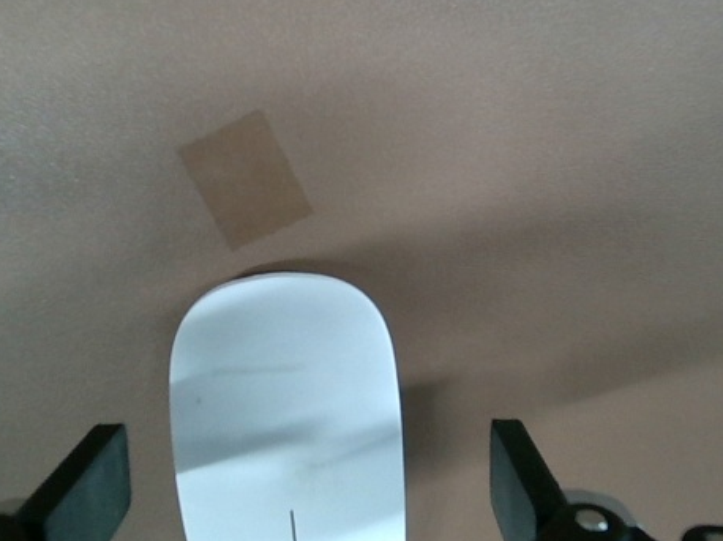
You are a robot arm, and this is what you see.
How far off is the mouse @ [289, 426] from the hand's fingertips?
11 millimeters
